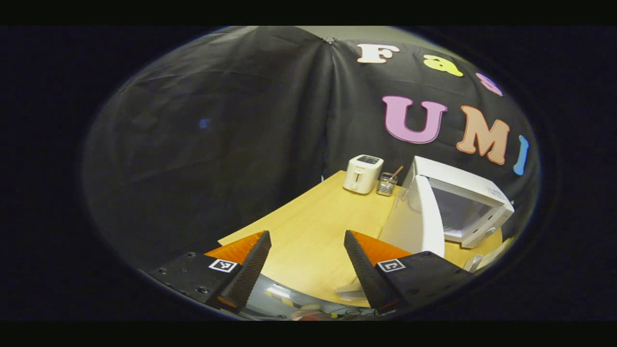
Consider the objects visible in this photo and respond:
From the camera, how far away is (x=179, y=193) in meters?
0.357

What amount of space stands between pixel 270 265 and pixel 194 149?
1.379ft

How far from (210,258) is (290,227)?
366 mm

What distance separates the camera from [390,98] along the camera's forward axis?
58.7cm

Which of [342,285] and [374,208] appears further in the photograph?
[374,208]

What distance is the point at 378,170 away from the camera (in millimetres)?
603

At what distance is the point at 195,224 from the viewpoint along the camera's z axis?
425mm

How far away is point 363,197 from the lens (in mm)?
599

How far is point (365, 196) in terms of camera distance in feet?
1.970

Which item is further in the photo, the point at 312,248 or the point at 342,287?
the point at 312,248

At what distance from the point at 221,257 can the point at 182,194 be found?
449 mm

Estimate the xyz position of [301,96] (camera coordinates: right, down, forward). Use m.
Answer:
(-0.034, -0.400, 0.600)

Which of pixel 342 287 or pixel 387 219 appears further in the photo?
pixel 387 219

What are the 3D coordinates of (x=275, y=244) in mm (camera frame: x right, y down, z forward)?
(-83, 198, 350)

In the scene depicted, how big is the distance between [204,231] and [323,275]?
1.556 feet

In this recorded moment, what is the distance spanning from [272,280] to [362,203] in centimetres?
43.7

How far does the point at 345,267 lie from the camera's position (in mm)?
290

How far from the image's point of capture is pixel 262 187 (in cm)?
62.2

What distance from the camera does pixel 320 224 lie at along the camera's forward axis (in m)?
0.435

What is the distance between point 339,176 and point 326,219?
1.214 feet

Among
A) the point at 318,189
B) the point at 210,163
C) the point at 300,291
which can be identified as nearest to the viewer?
the point at 300,291

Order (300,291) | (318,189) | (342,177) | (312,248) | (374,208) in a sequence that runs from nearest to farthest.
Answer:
(300,291)
(312,248)
(374,208)
(318,189)
(342,177)

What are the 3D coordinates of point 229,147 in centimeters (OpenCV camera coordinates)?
(-26.4, -11.0, 45.9)
